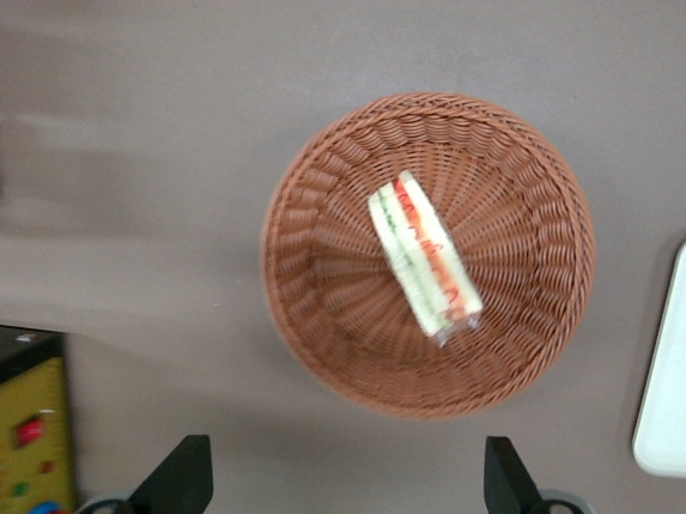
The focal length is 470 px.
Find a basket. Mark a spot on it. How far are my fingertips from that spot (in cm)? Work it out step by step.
Where the fingertips would meet: pixel (351, 442), depth ~ 16.3 cm
Basket: pixel (504, 192), depth ~ 43.2 cm
Forward = object depth - fingertip depth = 43.2 - 16.3 = 26.9 cm
Right of the fingertips ~ 12.2 cm
Down from the fingertips ~ -14.7 cm
Total distance = sqrt(forward**2 + right**2 + down**2) = sqrt(26.9**2 + 12.2**2 + (-14.7)**2) = 33.0 cm
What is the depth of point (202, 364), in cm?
50.7
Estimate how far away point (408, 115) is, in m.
0.38
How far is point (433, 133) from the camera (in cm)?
40.9
